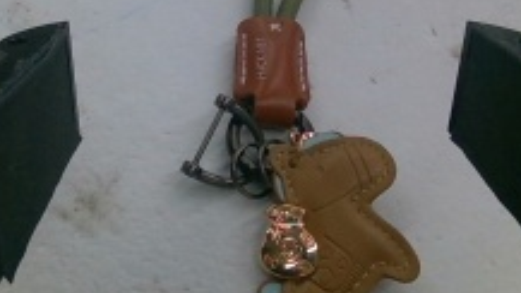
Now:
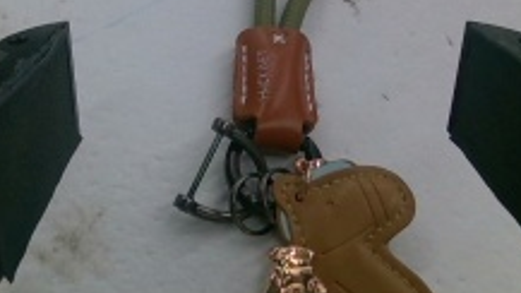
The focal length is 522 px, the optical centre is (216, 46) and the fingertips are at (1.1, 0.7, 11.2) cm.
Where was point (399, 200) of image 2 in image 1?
[382, 166]
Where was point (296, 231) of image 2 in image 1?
[290, 193]
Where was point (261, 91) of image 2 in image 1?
[259, 72]
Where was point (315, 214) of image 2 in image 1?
[307, 178]
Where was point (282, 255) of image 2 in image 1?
[277, 212]
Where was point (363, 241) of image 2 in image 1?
[349, 201]
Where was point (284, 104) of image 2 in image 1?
[280, 84]
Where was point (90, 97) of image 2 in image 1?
[104, 80]
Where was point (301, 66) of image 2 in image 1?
[295, 51]
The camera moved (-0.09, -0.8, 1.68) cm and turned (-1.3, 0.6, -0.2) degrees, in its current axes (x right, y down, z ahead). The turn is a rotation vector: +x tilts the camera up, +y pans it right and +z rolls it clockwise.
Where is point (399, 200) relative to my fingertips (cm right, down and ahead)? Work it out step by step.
In image 1: (382, 166)
Lens distortion: small
Without the rotation = (382, 166) rotated by (1.3, -0.6, 0.2) degrees = (375, 154)
Shift in y = 154 − 200 = -46 px
Pixels from centre = 154 − 46 = 108 px
Depth = (focal length × move down − pixels from centre × move ahead) / shift = (522 × (-0.8) − 108 × 1.68) / (-46) = (-417.6 − 181.44) / (-46) = -599.04 / (-46) = 13.0 cm
Right of the camera = (x − centre x) × depth / focal length = (399 − 216) × 13.0 / 522 = 4.6 cm
Down from the camera = (y − centre y) × depth / focal length = (200 − 46) × 13.0 / 522 = 3.8 cm
From the fingertips = (right, down, depth) − fingertips = (4.6, 3.8, 13.0) − (1.1, 0.7, 11.2) = (3.5, 3.1, 1.8) cm
Between the fingers? no
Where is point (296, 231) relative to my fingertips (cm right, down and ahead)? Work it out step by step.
In image 1: (290, 193)
Lens distortion: small
Without the rotation = (290, 193) rotated by (1.3, -0.6, 0.2) degrees = (284, 180)
Shift in y = 180 − 231 = -51 px
Pixels from centre = 180 − 46 = 134 px
Depth = (focal length × move down − pixels from centre × move ahead) / shift = (522 × (-0.8) − 134 × 1.68) / (-51) = (-417.6 − 225.12) / (-51) = -642.72 / (-51) = 12.6 cm
Right of the camera = (x − centre x) × depth / focal length = (296 − 216) × 12.6 / 522 = 1.9 cm
Down from the camera = (y − centre y) × depth / focal length = (231 − 46) × 12.6 / 522 = 4.5 cm
From the fingertips = (right, down, depth) − fingertips = (1.9, 4.5, 12.6) − (1.1, 0.7, 11.2) = (0.8, 3.8, 1.4) cm
Between the fingers? no
